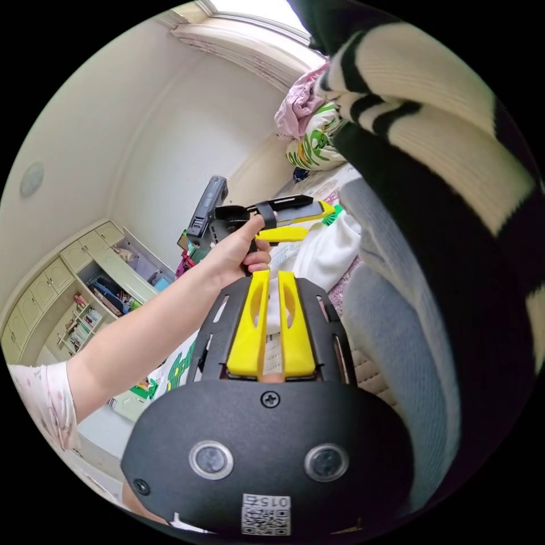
Now determine: the point at (252,343) or the point at (218,156), which is farther from the camera?
the point at (218,156)

If I'm looking through this camera, how far away is the point at (293,145) in cm?
113.8 centimeters

Say which is more distant from the camera: the point at (292,289) or the point at (164,209).
the point at (164,209)

Could you estimate how far the point at (183,153) is from the camera in cm?
163.5 centimeters

